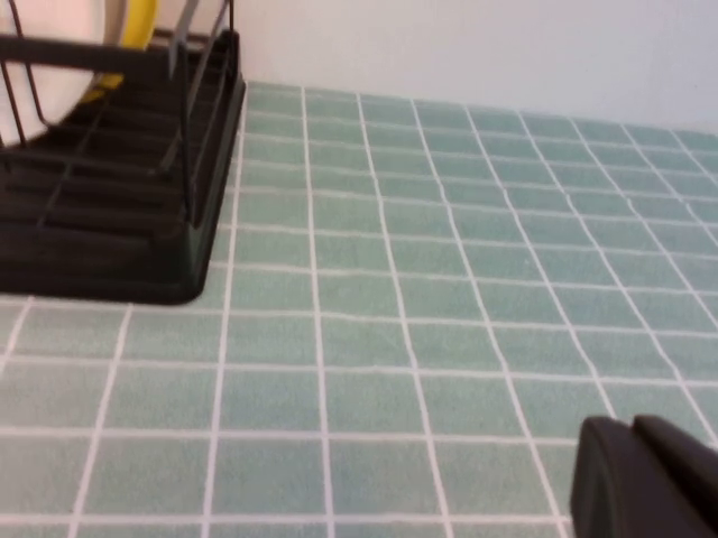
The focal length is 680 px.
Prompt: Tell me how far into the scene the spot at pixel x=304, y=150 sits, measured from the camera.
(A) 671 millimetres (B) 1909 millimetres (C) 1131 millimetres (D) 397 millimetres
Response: D

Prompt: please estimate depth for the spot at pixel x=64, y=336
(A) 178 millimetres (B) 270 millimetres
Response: B

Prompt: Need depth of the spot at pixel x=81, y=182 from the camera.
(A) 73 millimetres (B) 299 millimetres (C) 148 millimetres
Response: B

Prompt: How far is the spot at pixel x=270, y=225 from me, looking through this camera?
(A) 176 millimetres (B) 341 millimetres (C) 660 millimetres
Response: B

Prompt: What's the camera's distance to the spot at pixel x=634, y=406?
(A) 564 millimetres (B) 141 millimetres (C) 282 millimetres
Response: C

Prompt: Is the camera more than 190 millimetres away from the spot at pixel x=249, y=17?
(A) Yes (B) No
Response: A

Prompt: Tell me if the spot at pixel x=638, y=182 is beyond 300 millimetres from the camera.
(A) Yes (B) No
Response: A

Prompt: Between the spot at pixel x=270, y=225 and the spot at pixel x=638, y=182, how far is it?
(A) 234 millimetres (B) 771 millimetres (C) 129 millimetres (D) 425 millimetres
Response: A

